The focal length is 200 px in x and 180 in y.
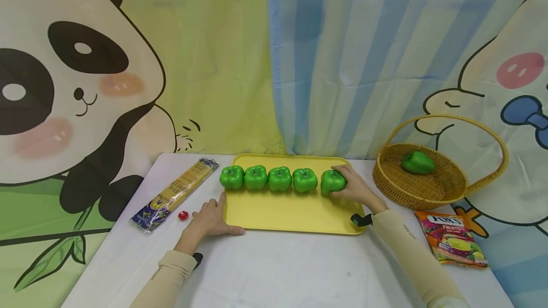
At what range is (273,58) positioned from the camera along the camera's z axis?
471 mm

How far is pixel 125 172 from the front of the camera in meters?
0.594

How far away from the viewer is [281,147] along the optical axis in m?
0.723

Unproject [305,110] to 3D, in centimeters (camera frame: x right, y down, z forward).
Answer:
(8.7, -14.6, 59.6)

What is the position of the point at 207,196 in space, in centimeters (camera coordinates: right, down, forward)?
(-21.7, 14.9, 63.8)

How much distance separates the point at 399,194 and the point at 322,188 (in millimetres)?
223

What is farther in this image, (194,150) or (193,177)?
(194,150)

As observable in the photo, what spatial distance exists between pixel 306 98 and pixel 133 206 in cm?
62.9

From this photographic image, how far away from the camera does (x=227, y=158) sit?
747 mm

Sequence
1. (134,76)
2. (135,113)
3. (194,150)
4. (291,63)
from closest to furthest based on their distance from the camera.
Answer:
(291,63), (134,76), (135,113), (194,150)

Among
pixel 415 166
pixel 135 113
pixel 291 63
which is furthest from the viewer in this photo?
pixel 415 166

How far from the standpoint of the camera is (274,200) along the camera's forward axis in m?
0.623

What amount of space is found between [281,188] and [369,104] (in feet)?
1.240

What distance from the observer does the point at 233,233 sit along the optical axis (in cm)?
53.8

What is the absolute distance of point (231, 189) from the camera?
0.646 m

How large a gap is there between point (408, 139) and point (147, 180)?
0.906 metres

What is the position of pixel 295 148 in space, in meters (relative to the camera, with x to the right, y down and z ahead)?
(0.070, -0.024, 0.721)

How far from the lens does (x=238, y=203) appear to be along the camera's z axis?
61.3cm

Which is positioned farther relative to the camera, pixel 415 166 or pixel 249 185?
pixel 415 166

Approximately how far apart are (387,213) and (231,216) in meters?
0.410

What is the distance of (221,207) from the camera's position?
560mm

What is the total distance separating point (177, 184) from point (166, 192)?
0.039 meters
